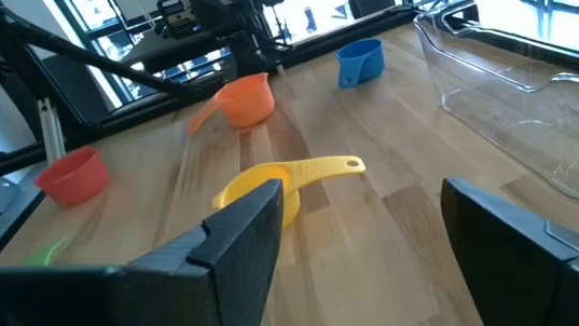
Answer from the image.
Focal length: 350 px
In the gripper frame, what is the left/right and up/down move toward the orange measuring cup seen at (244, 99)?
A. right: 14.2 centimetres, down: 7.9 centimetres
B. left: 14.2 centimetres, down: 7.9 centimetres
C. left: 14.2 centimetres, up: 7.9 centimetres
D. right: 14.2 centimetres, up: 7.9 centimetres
B.
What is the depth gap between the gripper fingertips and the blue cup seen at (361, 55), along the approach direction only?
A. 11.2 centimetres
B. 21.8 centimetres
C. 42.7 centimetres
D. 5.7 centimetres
C.
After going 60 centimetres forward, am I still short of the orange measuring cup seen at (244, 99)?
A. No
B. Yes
A.
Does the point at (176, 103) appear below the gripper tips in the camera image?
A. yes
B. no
B.
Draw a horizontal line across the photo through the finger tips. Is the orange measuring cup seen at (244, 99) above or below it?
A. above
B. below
A.
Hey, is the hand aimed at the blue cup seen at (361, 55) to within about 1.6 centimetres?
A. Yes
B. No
B.
